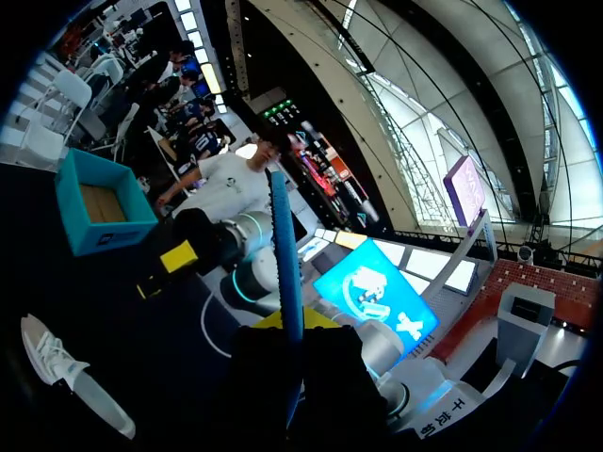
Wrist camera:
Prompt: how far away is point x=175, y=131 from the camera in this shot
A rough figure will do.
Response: 222 cm.

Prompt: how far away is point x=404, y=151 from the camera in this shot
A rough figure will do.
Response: 465 cm.

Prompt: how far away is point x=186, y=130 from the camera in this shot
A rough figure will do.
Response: 255 cm.

